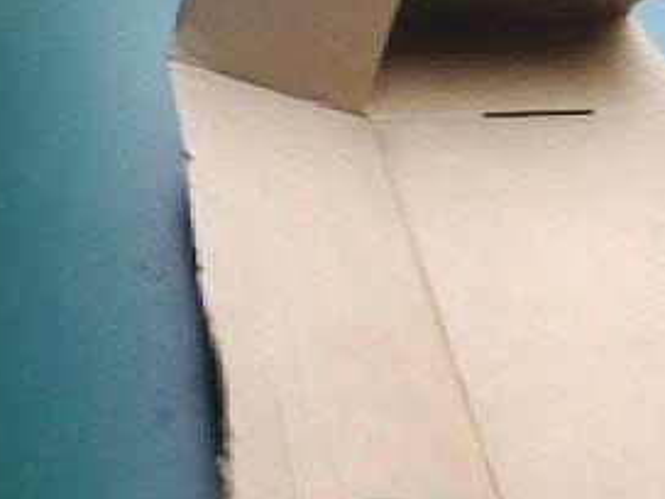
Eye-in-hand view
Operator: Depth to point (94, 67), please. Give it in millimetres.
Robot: 602 millimetres
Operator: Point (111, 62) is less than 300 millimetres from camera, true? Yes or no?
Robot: no
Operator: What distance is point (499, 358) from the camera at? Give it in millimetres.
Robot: 457 millimetres
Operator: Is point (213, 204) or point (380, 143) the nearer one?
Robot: point (213, 204)
